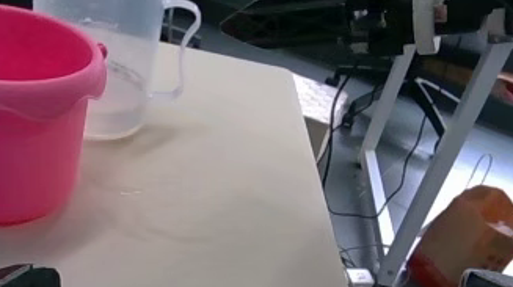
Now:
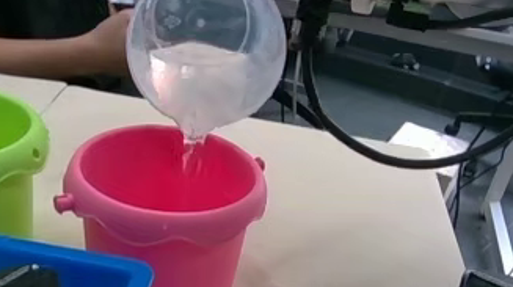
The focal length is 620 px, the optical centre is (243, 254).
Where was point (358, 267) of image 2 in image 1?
[214, 171]
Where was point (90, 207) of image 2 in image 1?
out of view
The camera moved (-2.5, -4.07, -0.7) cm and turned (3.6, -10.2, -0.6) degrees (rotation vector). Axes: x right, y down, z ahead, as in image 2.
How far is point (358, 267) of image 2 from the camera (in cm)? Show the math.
Same point in image 1: (214, 171)
Lens distortion: small
Without the rotation = (214, 171) rotated by (-3.6, 10.2, 0.6) degrees = (325, 210)
Shift in y = 210 - 267 = -57 px
Pixels from centre = 210 - 254 = -44 px
Depth = (focal length × move down - pixels from centre × move ahead) / shift = (620 × (-4.07) - (-44) × (-0.7)) / (-57) = (-2523.4 - 30.8) / (-57) = -2554.2 / (-57) = 44.8 cm
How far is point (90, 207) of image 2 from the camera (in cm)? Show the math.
Same point in image 1: out of view, so can't triangulate
Estimated depth ≈ 30.7 cm
